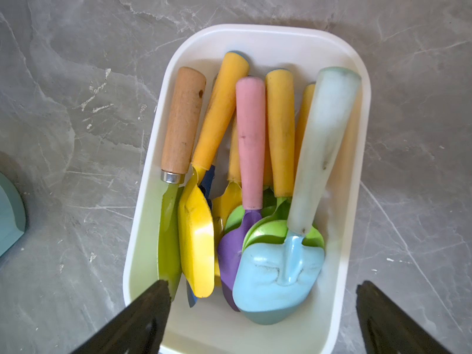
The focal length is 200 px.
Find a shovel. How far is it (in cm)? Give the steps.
Pixel: (251, 89)
Endpoints: (230, 305), (257, 78)
Size in the image = sqrt((257 - 230)**2 + (305 - 78)**2) = 229 px
Physical size ~ 19.9 cm
Distance = focal length * physical size / size in the image = 200 * 19.9 / 229 = 17.4 cm
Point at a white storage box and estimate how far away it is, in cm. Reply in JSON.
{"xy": [207, 328], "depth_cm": 17.9}
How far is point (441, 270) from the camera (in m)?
0.187
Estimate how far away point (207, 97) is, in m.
0.184
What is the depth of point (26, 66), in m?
0.271
